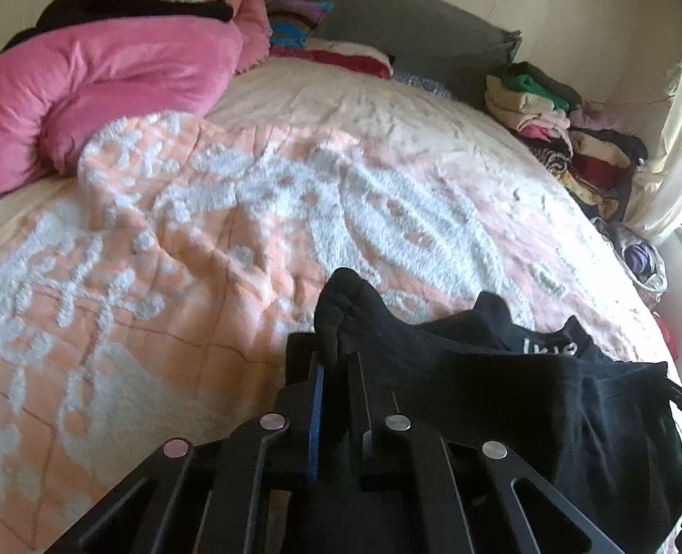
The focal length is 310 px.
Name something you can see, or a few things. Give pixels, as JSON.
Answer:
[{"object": "pink quilt", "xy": [82, 93]}]

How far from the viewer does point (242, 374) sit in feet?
0.480

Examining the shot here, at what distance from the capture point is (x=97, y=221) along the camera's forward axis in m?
0.189

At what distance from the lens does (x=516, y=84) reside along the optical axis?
1155 mm

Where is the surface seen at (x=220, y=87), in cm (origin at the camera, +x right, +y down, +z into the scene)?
(-19.3, -31.1, 41.0)

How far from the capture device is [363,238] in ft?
0.867

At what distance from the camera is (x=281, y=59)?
105.6 cm

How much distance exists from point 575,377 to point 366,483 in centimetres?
14.7

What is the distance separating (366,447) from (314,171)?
31.0 centimetres

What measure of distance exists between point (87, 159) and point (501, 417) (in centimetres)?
40.4

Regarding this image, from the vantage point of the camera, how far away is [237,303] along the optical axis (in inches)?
6.53

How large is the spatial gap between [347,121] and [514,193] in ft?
1.184

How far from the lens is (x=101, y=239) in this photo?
17.9 cm

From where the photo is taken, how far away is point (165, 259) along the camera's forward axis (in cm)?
17.9

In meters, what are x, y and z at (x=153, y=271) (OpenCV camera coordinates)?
(-0.119, -0.004, 0.172)

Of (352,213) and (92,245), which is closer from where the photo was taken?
(92,245)

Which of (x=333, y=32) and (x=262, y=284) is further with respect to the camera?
(x=333, y=32)

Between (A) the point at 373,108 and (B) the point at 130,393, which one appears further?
(A) the point at 373,108
